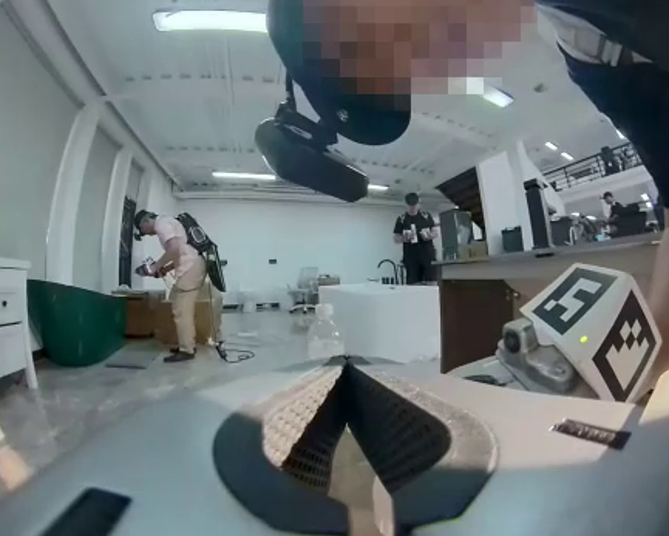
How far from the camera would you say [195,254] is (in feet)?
6.404

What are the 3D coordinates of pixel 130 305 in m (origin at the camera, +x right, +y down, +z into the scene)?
(-2.461, 0.492, 2.335)

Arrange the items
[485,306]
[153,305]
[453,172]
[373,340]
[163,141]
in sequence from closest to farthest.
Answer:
[485,306] < [373,340] < [153,305] < [163,141] < [453,172]

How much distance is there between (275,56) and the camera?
1942 mm

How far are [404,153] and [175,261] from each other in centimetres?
427.9

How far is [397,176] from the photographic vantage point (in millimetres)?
5095

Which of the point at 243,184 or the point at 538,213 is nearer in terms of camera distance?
the point at 538,213

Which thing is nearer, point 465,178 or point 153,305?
point 153,305

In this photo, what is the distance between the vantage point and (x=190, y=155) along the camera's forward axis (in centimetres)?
373.8

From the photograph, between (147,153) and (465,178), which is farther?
(465,178)

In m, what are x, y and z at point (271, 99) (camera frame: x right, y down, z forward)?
(-0.819, -2.102, 2.467)

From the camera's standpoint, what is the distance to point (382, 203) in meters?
5.834

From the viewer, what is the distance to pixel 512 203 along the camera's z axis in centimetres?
379.8

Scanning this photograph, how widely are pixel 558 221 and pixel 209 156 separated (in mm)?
6159

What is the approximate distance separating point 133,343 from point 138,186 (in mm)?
3015

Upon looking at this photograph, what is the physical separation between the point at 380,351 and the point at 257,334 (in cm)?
194.9

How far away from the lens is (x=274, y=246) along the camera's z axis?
546.4cm

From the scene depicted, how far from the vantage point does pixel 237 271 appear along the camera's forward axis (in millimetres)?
5287

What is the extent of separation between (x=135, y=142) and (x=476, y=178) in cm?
664.5

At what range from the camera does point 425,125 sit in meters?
3.057

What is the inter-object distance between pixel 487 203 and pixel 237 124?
4773 mm

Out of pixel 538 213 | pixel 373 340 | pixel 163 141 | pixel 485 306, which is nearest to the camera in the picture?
pixel 538 213

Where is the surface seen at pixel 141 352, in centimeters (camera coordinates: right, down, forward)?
(-195.4, 89.6, 195.7)
